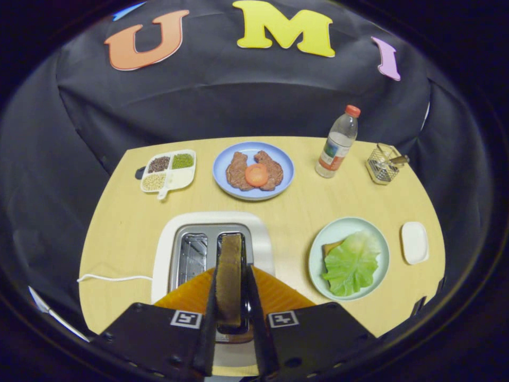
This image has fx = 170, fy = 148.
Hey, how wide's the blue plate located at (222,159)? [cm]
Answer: roughly 21.1 cm
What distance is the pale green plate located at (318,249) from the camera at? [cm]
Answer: roughly 29.2 cm
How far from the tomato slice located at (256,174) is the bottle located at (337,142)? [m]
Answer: roughly 0.217 m
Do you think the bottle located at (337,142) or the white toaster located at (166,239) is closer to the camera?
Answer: the white toaster
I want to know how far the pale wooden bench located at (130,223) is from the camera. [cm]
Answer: roughly 37.1 cm
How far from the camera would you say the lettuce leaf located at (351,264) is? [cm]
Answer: roughly 23.9 cm
